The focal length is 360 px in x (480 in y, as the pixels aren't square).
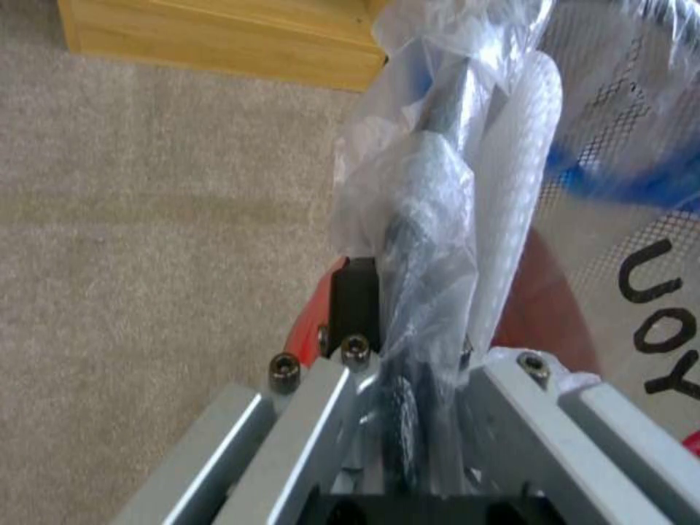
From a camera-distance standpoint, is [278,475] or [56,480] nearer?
[278,475]

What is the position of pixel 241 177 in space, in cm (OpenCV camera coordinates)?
(-17.6, -10.3, 58.3)

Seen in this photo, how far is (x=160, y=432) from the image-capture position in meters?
0.394

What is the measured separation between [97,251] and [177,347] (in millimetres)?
144

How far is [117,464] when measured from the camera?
1.211ft

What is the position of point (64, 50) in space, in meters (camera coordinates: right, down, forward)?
(-0.460, -0.256, 0.572)

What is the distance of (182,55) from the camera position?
62.6 centimetres

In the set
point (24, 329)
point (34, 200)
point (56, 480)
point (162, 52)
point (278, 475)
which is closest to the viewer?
point (278, 475)

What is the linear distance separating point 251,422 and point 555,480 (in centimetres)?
6.5

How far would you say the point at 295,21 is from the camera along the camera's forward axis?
0.654m

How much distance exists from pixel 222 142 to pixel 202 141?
31 millimetres

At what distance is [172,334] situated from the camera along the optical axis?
44.4 cm

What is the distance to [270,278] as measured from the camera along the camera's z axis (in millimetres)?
522

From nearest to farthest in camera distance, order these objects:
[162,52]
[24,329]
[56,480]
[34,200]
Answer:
[56,480]
[24,329]
[34,200]
[162,52]

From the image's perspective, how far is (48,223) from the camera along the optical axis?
450 mm

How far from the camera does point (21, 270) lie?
417mm

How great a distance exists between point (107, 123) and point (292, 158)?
287mm

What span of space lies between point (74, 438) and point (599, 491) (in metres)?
0.462

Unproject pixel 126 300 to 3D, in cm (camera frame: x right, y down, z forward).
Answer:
(-27.8, 3.7, 44.3)

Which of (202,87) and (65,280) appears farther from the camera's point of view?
(202,87)

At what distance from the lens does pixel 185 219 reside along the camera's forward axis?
51.8 centimetres

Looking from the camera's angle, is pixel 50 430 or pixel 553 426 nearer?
pixel 553 426

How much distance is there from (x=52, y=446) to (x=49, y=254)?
0.180 meters
